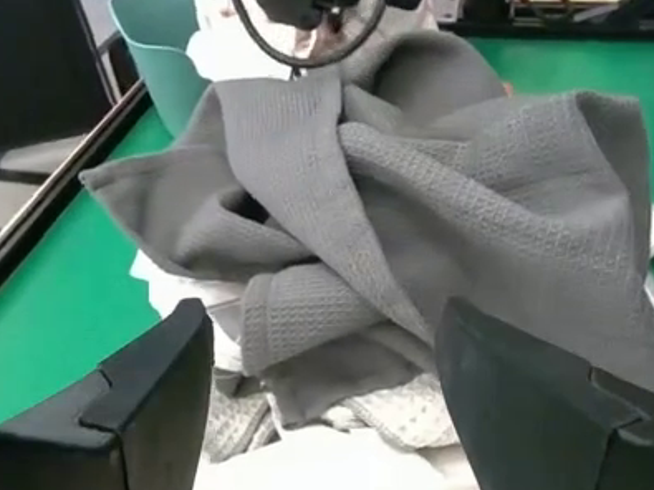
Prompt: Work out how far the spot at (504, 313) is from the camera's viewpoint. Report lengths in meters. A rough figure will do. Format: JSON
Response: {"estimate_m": 0.25}

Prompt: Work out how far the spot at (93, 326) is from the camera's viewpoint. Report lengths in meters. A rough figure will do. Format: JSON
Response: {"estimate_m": 0.38}

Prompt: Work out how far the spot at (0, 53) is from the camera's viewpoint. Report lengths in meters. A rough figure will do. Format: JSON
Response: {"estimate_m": 1.66}

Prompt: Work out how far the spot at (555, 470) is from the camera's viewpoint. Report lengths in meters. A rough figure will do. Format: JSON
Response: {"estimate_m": 0.07}

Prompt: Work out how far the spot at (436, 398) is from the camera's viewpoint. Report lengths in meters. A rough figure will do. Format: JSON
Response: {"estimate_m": 0.26}

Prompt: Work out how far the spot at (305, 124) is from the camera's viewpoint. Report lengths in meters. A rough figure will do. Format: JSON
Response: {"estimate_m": 0.29}

